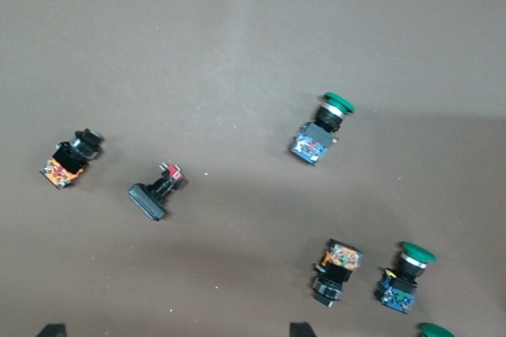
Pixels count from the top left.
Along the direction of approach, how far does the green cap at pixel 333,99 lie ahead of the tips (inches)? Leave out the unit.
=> 10.5
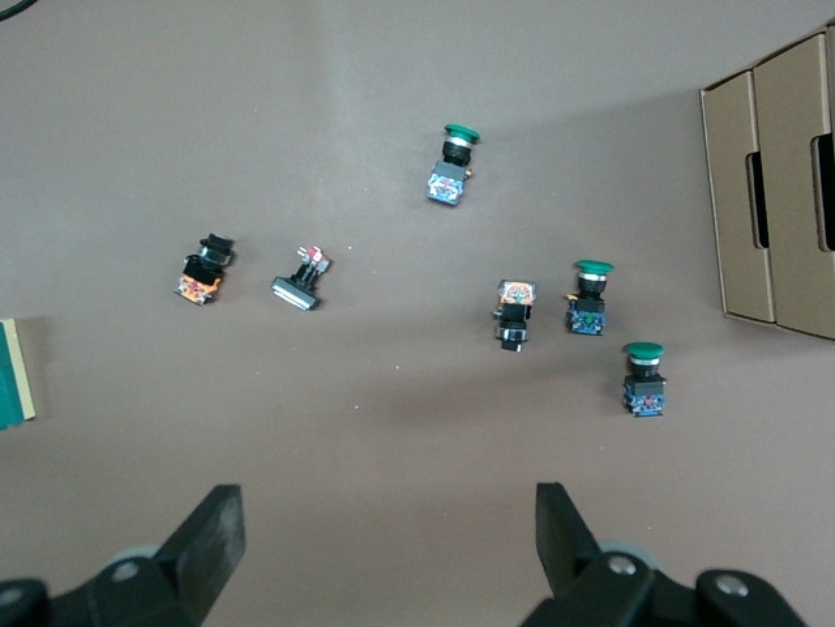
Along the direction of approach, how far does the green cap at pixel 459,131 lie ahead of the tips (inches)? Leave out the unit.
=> 14.7
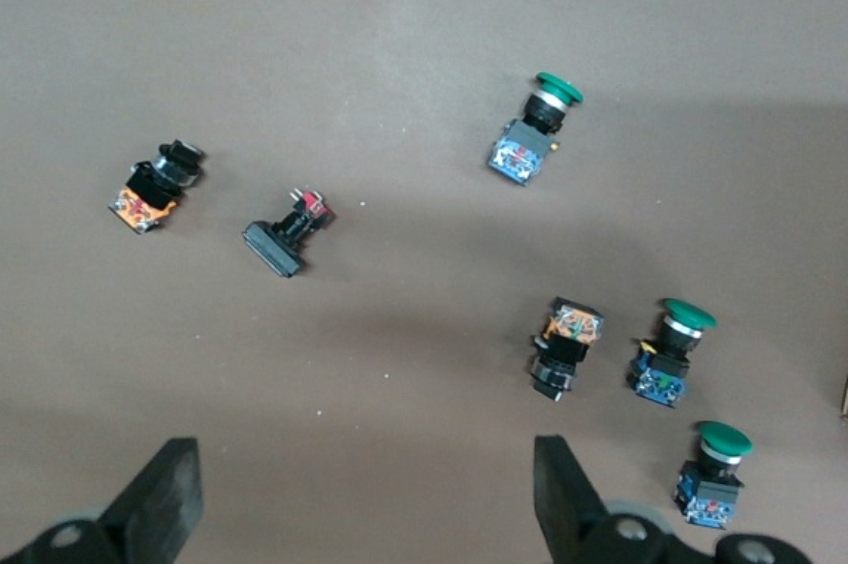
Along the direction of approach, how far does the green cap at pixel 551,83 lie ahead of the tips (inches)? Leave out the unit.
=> 10.1
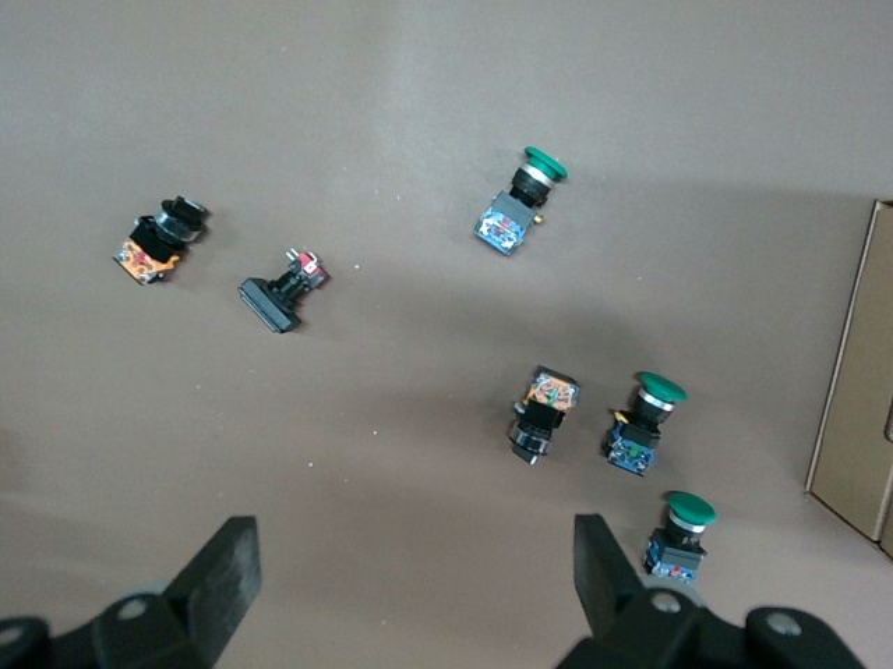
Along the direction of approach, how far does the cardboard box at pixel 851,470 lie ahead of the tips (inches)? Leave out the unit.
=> 9.0
